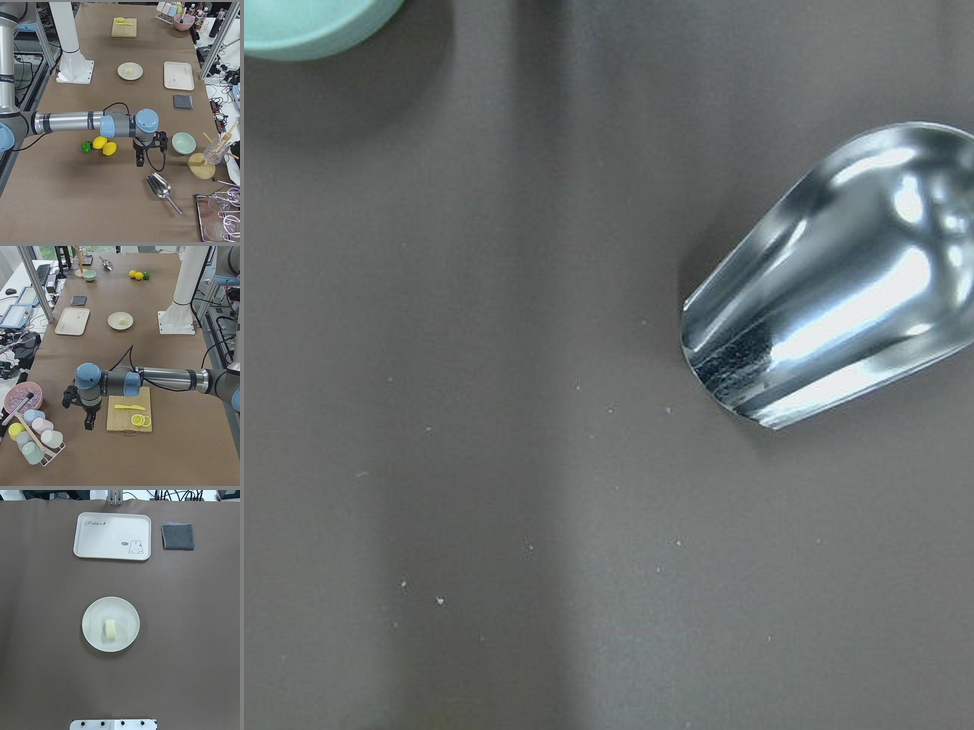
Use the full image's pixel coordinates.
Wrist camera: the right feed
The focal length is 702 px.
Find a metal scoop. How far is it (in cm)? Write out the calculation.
Position in the image: (857, 274)
Endpoints: (837, 148), (937, 361)
Size in pixels = sqrt((937 - 837)^2 + (361 - 148)^2) = 235 px
True size ≈ 10.1 cm
Depth = focal length * true size / size in pixels = 702 * 10.1 / 235 = 30.2 cm
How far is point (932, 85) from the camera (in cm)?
32.0
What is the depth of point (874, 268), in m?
0.30
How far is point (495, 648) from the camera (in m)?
0.33
